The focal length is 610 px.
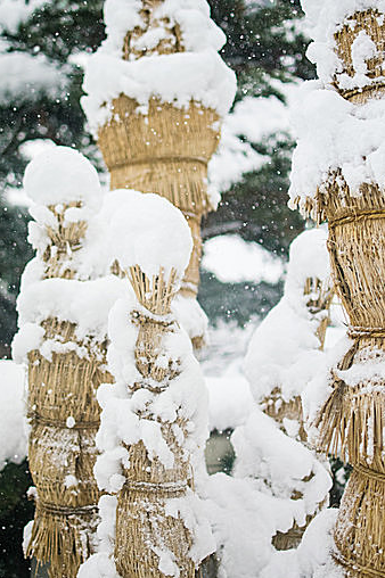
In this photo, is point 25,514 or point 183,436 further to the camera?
point 25,514

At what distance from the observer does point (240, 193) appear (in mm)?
3163

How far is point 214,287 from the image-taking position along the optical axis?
463cm

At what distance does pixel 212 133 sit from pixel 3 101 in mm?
1486

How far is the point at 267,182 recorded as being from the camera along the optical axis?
313cm

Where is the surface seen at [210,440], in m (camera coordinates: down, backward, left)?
(0.63, -2.56, -0.07)

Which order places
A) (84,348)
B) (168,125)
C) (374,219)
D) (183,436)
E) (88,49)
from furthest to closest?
(88,49) → (168,125) → (84,348) → (183,436) → (374,219)

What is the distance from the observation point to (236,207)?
3333 mm

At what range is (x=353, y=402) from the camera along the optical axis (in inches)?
36.0

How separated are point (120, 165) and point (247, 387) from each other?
144cm

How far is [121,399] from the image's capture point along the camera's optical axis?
42.4 inches

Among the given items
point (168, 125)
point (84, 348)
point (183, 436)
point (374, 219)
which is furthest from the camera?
point (168, 125)

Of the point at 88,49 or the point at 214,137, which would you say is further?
the point at 88,49

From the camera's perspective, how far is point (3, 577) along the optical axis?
5.91 ft

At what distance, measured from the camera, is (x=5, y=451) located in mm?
1728

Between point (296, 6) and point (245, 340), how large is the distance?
106 inches

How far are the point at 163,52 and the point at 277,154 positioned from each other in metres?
1.48

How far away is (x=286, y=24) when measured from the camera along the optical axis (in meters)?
2.69

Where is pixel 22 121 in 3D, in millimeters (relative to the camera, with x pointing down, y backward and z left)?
(-841, -3012, 853)

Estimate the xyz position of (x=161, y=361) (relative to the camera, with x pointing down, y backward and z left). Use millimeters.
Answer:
(125, -1062, 54)

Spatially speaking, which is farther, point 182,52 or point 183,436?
point 182,52

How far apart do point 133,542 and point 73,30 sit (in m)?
2.41

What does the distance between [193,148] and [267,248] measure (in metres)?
2.05
